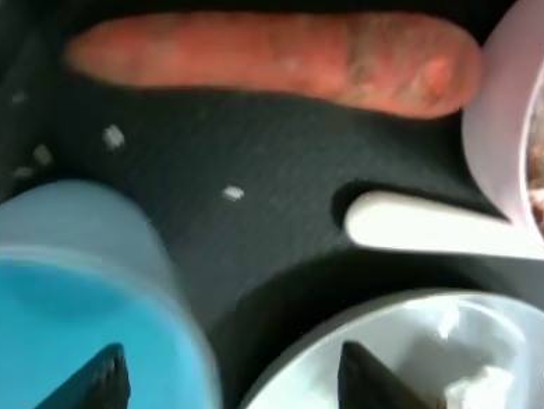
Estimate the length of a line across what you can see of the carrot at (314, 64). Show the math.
True size ≈ 12.8 cm
Edges: (70, 62), (483, 66)
Size in pixels = sqrt((483 - 70)^2 + (66 - 62)^2) = 413 px
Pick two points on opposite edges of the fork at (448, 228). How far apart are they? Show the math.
True size ≈ 2.0 cm
Edges: (446, 253), (451, 205)
Size in pixels = sqrt((451 - 446)^2 + (253 - 205)^2) = 48 px
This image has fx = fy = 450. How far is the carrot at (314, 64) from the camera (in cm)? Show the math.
Depth = focal length * true size / size in pixels = 450 * 12.8 / 413 = 13.9 cm
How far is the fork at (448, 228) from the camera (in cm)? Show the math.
Depth = focal length * true size / size in pixels = 450 * 2.0 / 48 = 18.8 cm
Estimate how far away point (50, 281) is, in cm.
15.9
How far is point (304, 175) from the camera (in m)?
0.173
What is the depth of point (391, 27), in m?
0.135
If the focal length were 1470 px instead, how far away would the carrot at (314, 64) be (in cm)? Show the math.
Depth = focal length * true size / size in pixels = 1470 * 12.8 / 413 = 45.6 cm
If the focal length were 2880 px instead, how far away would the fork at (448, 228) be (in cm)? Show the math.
Depth = focal length * true size / size in pixels = 2880 * 2.0 / 48 = 120.0 cm
